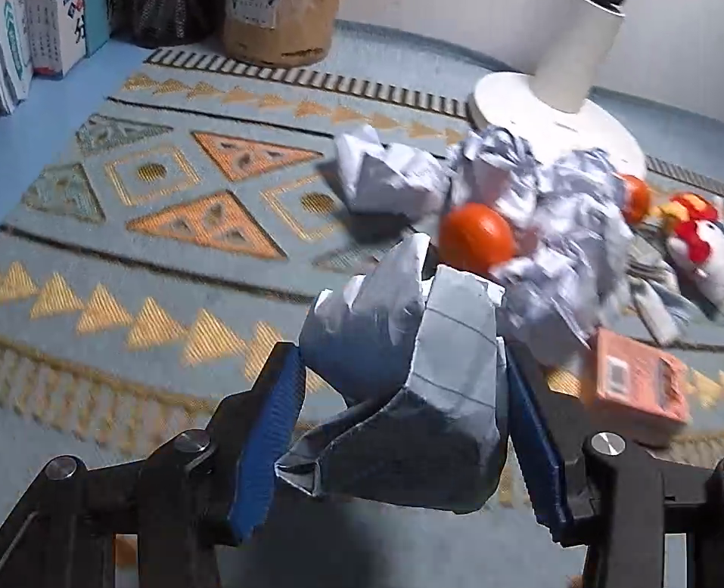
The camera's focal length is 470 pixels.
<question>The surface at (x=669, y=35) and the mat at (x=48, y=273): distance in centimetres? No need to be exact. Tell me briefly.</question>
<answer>Roughly 55 cm in a straight line.</answer>
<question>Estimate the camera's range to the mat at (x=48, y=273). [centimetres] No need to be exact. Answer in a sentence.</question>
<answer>It's roughly 19 cm from the lens.</answer>
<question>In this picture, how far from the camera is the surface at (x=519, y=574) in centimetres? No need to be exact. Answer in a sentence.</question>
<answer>It's roughly 15 cm from the lens.</answer>
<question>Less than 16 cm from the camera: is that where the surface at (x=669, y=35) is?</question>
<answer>no</answer>
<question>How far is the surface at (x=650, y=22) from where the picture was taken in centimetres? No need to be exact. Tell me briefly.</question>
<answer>Looks like 33 cm.</answer>
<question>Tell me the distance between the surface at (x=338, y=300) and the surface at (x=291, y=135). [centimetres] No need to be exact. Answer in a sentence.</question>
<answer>They're about 21 cm apart.</answer>
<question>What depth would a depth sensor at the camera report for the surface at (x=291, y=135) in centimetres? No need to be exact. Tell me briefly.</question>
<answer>29 cm, roughly.</answer>
